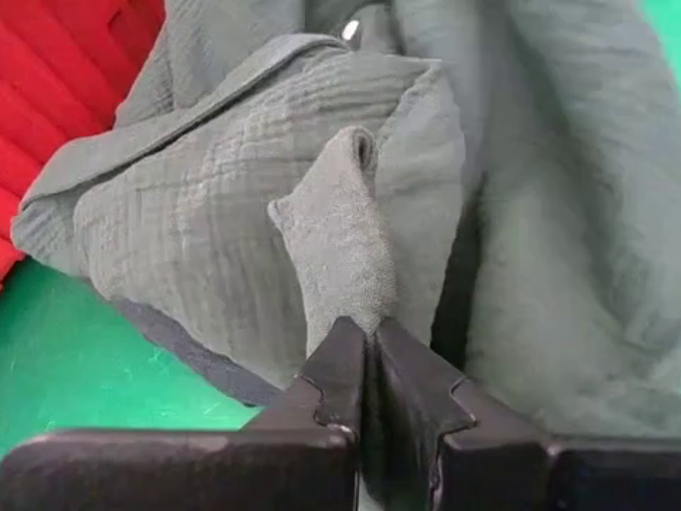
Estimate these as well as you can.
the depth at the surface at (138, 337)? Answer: Approx. 306 millimetres.
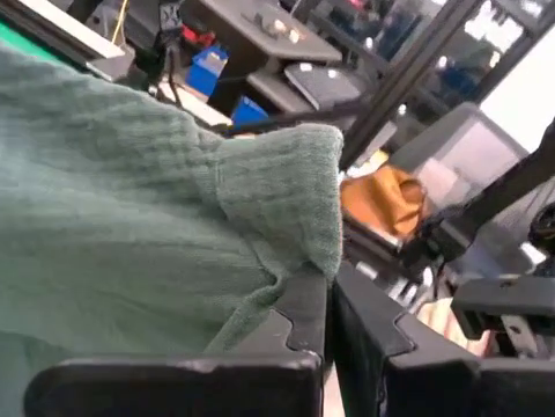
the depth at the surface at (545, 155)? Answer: Approx. 551 millimetres.
